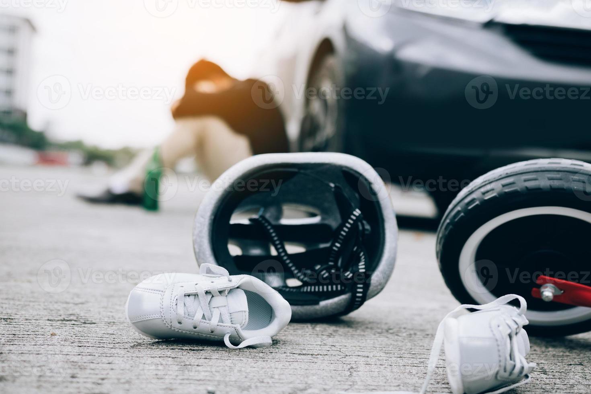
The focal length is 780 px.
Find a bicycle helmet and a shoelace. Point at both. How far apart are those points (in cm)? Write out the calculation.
Bicycle helmet: at (301, 229), depth ≈ 82.7 cm
Shoelace: at (213, 305), depth ≈ 68.4 cm
Gap across the image ≈ 10.0 cm
Depth gap = 82.7 - 68.4 = 14.3 cm
Total distance = √(gap across the image² + depth gap²) = √(10.0² + 14.3²) = 17.4 cm
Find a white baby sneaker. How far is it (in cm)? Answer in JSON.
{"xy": [208, 308], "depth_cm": 68.3}
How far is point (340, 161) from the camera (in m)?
0.78
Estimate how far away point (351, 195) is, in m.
0.81
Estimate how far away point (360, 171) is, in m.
0.78
